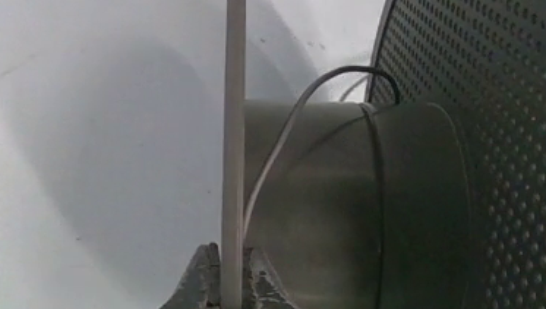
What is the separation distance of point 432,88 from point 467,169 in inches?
1.31

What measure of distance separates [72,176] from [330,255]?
0.610ft

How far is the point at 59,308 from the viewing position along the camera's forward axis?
0.298m

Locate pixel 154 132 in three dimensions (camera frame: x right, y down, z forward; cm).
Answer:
(-5.9, -1.1, 31.2)

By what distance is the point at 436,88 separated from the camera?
178mm

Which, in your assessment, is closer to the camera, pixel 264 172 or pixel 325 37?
pixel 264 172

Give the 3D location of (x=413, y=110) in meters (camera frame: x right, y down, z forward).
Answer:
(0.039, -0.012, 0.177)

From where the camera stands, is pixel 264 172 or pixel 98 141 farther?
pixel 98 141

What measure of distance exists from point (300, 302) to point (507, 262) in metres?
0.051

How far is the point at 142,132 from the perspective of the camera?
0.312 meters

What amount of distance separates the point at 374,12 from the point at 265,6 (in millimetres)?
56

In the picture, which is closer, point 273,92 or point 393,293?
point 393,293

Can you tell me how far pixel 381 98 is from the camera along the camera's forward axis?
22.8cm

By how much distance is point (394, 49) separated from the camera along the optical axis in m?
0.215

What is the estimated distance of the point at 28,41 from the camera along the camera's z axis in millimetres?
312

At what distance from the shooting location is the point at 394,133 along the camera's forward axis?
0.562ft

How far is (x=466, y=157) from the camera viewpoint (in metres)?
0.159

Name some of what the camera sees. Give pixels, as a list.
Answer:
- thin black wire (349, 68)
